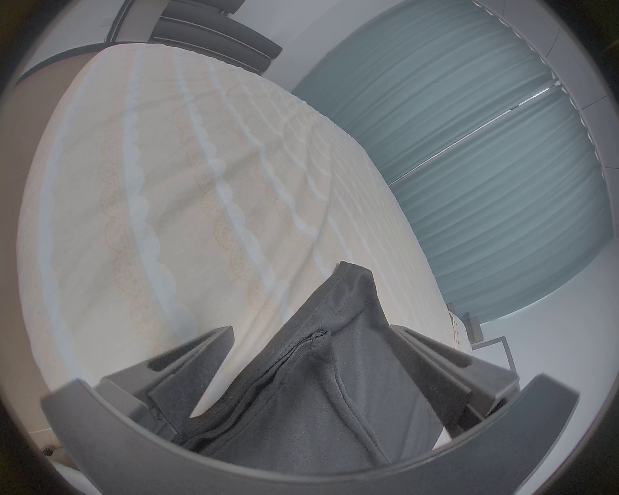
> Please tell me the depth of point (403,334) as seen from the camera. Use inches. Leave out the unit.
3.1
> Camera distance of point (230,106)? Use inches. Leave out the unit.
7.9
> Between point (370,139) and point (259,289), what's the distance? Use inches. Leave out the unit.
67.5
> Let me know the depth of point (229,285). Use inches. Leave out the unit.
4.6
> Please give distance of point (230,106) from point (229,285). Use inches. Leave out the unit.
10.8
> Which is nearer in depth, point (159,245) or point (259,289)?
point (159,245)
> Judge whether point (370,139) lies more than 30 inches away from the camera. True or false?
True
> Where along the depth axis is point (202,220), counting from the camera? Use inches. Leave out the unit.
4.7
